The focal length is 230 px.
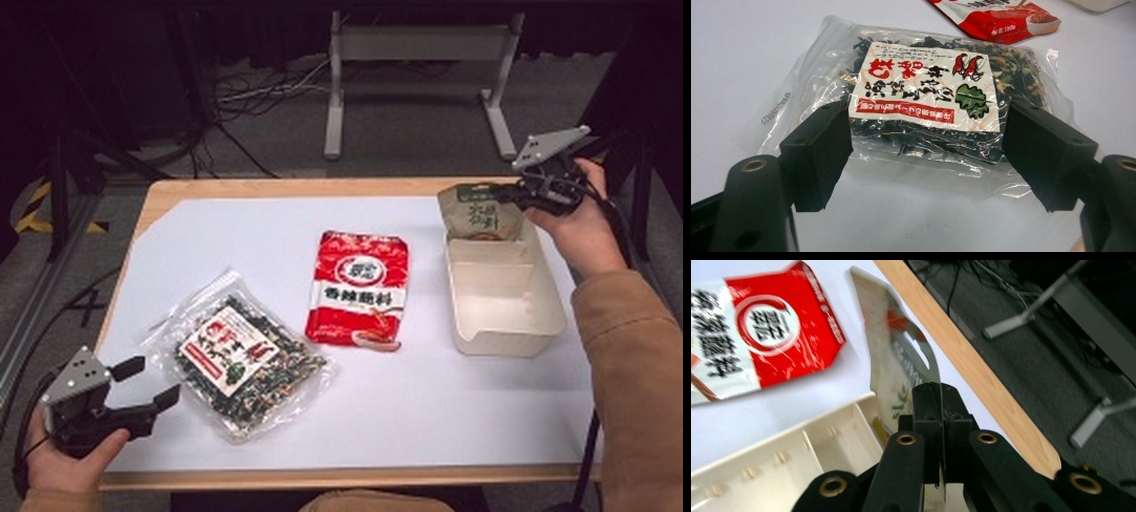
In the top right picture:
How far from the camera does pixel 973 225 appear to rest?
15.5cm

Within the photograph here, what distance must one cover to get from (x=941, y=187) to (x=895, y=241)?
0.162 ft

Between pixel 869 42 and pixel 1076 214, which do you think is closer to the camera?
pixel 1076 214

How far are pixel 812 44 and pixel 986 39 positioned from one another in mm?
204

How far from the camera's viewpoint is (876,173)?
170 millimetres

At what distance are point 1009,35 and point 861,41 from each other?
0.596 feet

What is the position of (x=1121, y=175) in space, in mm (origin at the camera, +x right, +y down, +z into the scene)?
(58, 14, 63)

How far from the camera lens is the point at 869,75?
0.20 meters

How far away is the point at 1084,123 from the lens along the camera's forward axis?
0.726 ft

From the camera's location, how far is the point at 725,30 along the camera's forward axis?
260mm

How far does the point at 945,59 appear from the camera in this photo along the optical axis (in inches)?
8.75

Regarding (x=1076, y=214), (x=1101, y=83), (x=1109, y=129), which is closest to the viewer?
(x=1076, y=214)

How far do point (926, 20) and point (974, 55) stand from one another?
11.7 centimetres

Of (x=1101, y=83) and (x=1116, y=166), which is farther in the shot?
(x=1101, y=83)

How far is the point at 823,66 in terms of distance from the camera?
220mm

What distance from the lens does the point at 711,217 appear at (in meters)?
0.06

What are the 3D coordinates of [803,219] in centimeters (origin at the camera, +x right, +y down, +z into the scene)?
(-7.1, 6.1, 14.8)

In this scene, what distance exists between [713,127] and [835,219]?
13.0cm

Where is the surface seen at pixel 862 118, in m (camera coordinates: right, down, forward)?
(-0.039, -0.006, 0.179)

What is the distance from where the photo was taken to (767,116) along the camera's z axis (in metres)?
0.19

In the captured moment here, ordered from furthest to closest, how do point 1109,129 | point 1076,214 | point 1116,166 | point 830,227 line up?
point 1109,129 > point 1076,214 > point 830,227 > point 1116,166

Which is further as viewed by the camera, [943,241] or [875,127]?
[875,127]
